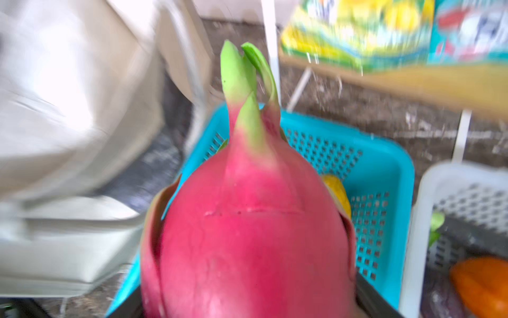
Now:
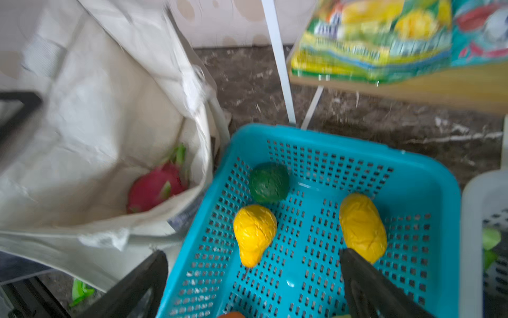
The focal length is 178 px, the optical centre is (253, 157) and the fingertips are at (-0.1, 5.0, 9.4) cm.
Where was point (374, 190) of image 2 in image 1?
[344, 173]
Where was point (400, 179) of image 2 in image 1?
[367, 162]
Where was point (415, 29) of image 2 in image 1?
[401, 22]
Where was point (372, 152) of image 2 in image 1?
[344, 134]
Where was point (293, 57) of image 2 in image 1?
[285, 33]
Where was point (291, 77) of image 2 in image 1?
[281, 56]
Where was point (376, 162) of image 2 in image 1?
[347, 145]
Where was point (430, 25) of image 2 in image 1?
[415, 19]
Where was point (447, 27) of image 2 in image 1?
[428, 23]
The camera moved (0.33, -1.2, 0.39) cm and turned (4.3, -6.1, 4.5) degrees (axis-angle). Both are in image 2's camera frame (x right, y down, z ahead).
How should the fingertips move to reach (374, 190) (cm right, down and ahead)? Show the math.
Match in image 1: (344, 173)
Lens distortion: small, but non-square pixels can throw off triangulation
Depth ≈ 24.9 cm
Right of the camera ≈ 16.9 cm
Down from the camera ≈ 4.4 cm
From the fingertips = (right, down, depth) - fingertips = (16.9, 4.4, 24.9) - (-0.1, 5.0, 9.4) = (17.0, -0.6, 15.5) cm
Between the fingers? no
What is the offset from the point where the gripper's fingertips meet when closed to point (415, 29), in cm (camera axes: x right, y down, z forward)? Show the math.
Match in image 1: (401, 22)
Lens distortion: small
Without the rotation = (401, 22) rotated by (-4.3, 6.1, -4.5) degrees = (415, 18)
Disparity in y = 18 - 29 = -11 px
Pixels from centre = 18 - 157 = -139 px
Depth = (focal length × move down - pixels from centre × move ahead) / disparity = (178 × (-1.2) - (-139) × 0.39) / (-11) = (-213.6 - (-54.21)) / (-11) = -159.39 / (-11) = 14.5 cm
Right of the camera ≈ 13.3 cm
Down from the camera ≈ -9.8 cm
From the fingertips = (right, down, depth) - fingertips = (13.3, -9.8, 14.5) - (-0.1, 5.0, 9.4) = (13.4, -14.8, 5.1) cm
Between the fingers? no
